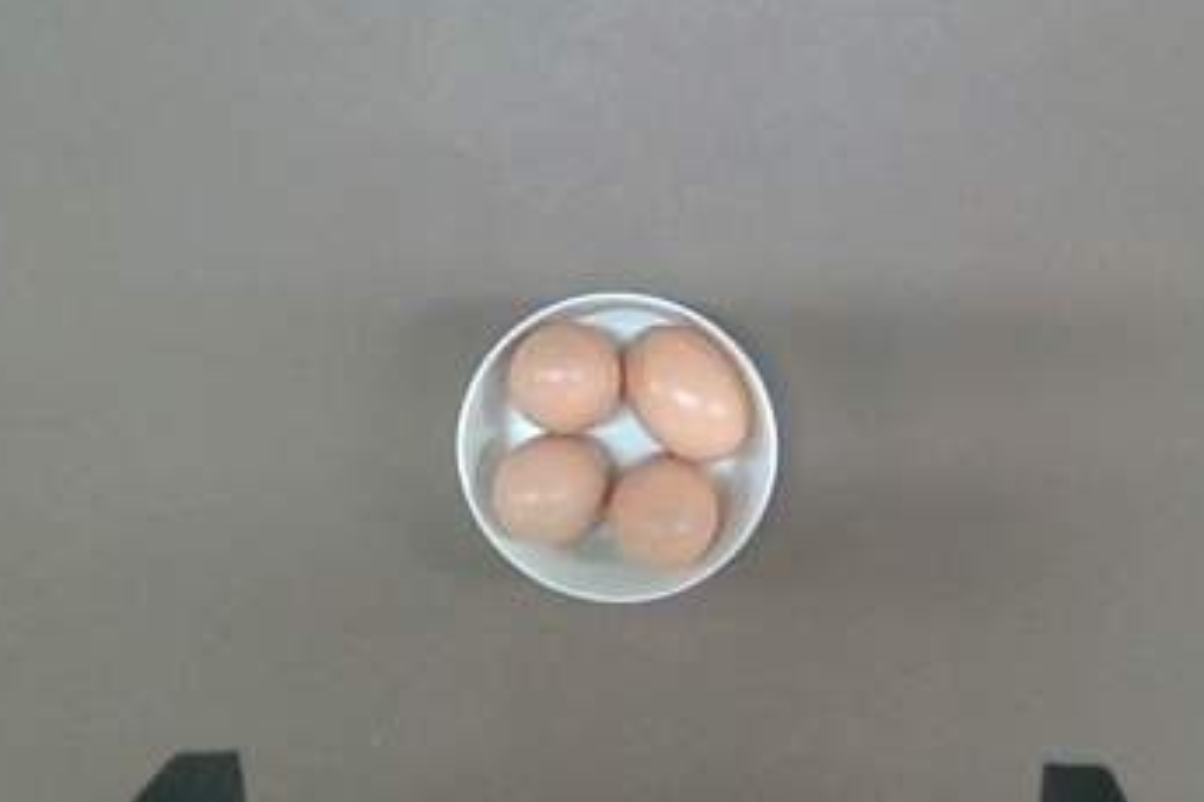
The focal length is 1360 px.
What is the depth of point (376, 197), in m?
0.536
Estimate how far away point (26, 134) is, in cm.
52.9
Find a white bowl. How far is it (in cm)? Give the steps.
Location: (582, 569)
Endpoints: (456, 446), (775, 446)
Size in the image = 775 − 456 = 319 px
Physical size ≈ 12.0 cm
Distance = focal length × physical size ÷ size in the image = 1360 × 12.0 ÷ 319 = 51.2 cm
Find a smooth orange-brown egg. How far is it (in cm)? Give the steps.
Location: (659, 499)
Endpoints: (610, 511), (719, 511)
Size in the image = 719 − 610 = 109 px
Physical size ≈ 4.1 cm
Distance = focal length × physical size ÷ size in the image = 1360 × 4.1 ÷ 109 = 51.2 cm
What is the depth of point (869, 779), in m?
0.577
